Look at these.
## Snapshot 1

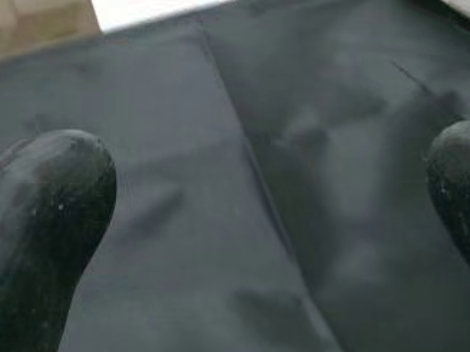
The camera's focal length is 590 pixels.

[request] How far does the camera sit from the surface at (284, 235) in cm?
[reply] 28.5 centimeters
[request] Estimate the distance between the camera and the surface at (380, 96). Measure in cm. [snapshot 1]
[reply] 38.7 centimeters
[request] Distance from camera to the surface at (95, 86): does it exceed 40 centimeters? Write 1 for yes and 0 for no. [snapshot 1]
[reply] 1
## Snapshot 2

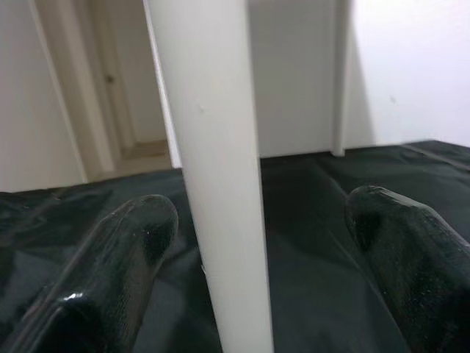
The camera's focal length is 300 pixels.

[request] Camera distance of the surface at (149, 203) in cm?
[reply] 8.6 centimeters
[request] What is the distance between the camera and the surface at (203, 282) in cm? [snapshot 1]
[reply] 26.5 centimeters
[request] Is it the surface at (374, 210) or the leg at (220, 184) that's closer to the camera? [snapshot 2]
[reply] the surface at (374, 210)
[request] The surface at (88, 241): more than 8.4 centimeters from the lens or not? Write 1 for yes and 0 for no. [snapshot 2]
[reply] 0
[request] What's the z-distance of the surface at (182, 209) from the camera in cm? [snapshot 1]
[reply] 31.5 centimeters
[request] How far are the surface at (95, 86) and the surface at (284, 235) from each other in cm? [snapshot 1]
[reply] 27.7 centimeters
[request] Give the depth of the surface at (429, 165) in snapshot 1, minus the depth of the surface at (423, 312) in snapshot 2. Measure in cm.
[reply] 3.5 centimeters
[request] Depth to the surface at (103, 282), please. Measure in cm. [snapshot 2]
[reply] 6.0 centimeters
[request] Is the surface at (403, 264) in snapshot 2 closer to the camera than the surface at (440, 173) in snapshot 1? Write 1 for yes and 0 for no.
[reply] 1
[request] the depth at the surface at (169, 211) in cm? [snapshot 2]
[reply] 9.6 centimeters
